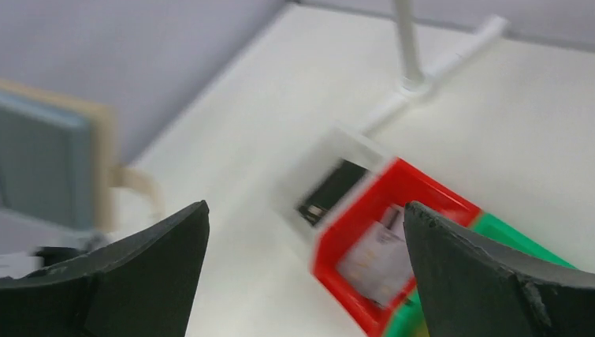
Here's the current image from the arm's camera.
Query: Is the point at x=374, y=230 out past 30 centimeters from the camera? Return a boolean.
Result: true
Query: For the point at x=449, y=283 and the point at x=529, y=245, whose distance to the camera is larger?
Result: the point at x=529, y=245
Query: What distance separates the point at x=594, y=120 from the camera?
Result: approx. 41.8 centimeters
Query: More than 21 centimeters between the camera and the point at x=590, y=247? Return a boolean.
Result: true
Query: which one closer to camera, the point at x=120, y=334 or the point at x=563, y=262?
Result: the point at x=120, y=334
